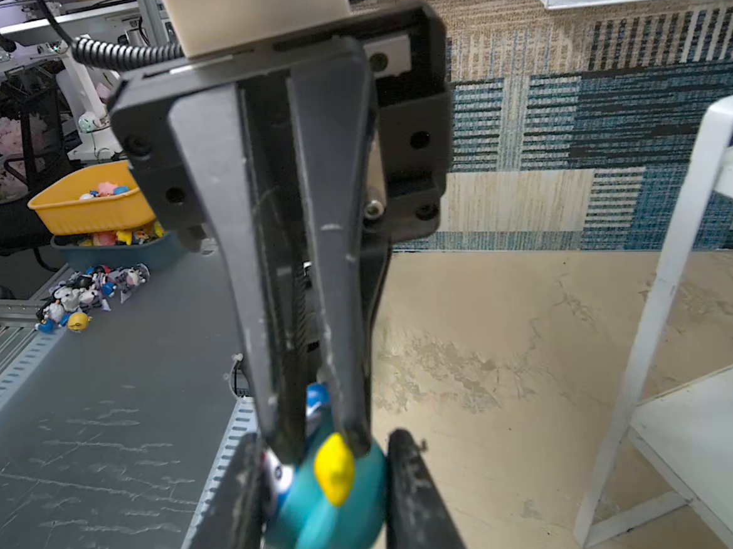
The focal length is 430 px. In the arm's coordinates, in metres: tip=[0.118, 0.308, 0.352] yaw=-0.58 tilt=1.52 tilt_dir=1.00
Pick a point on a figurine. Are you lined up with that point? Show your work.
Figurine: pixel (325, 512)
Where the gripper would land if lowered vertically: (319, 462)
Offset right in the image ~ 0.002 m
Offset up in the image ~ -0.014 m
Image right, in the arm's axes = (cos(yaw), sin(yaw)) = (cos(-0.58), sin(-0.58)) = (0.836, -0.548)
Image up, in the arm's axes = (-sin(yaw), cos(yaw)) = (0.548, 0.836)
Move = offset right * image right + offset up * image up = 0.002 * (0.836, -0.548) + (-0.014) * (0.548, 0.836) = (-0.006, -0.013) m
New position = tip + move = (0.118, 0.308) + (-0.006, -0.013) = (0.112, 0.295) m
Length of the move = sqrt((-0.006)**2 + (-0.013)**2) = 0.014 m
Lined up (within 0.02 m)? 0.014 < 0.02, so yes
